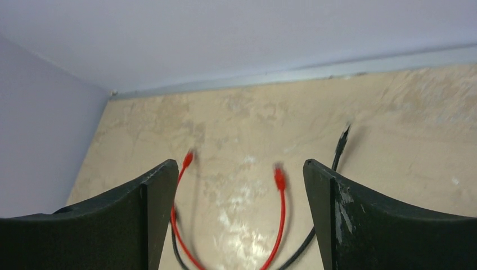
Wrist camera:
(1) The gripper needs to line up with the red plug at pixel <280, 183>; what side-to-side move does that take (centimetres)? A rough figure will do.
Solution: right by 6cm
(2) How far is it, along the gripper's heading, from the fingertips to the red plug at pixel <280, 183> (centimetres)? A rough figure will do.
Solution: 11cm
